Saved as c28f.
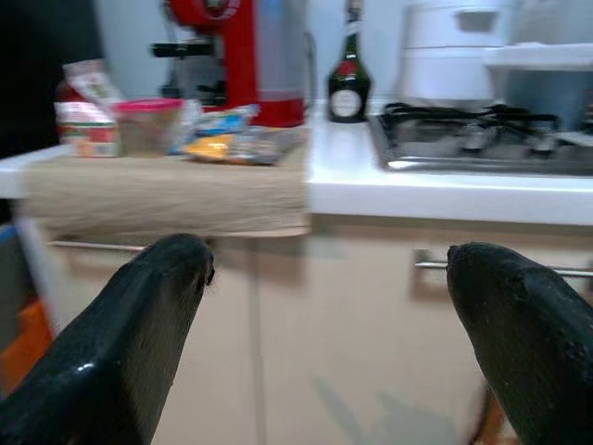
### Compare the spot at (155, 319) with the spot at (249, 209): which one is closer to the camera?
spot at (155, 319)

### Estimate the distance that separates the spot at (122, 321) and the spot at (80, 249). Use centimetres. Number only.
48.3

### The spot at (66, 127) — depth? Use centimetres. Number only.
46.6

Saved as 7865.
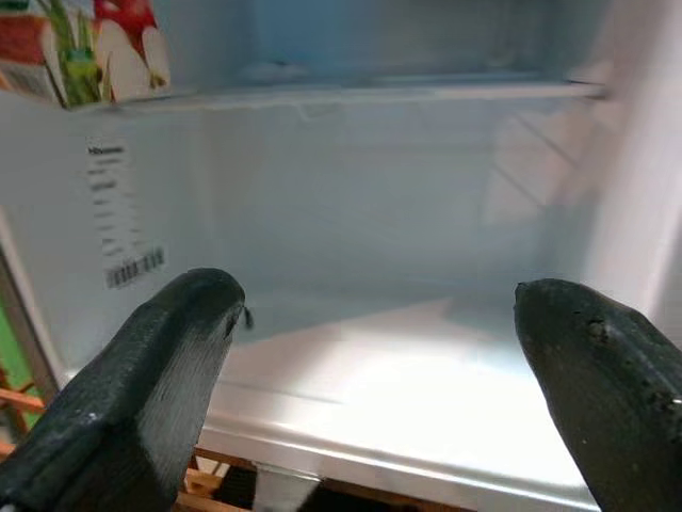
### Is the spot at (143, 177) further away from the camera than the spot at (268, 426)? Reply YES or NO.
YES

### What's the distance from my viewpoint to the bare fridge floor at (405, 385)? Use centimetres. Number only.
30.7

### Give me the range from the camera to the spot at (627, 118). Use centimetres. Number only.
22.4

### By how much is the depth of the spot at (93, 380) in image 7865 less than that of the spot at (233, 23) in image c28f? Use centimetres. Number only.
59.2

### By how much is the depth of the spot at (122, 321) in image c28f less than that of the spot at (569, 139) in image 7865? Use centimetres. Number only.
26.6

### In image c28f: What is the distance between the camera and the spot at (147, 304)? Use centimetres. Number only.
6.7

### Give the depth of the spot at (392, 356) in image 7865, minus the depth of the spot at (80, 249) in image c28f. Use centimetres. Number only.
-13.9

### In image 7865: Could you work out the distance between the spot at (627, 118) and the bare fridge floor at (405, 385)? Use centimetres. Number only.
21.1

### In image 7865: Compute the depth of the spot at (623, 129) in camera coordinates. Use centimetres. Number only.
22.8

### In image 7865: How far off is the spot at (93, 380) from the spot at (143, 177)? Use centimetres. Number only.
33.3

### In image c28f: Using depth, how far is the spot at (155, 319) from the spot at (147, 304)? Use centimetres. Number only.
0.4

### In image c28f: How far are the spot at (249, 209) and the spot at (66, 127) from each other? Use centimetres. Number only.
26.7

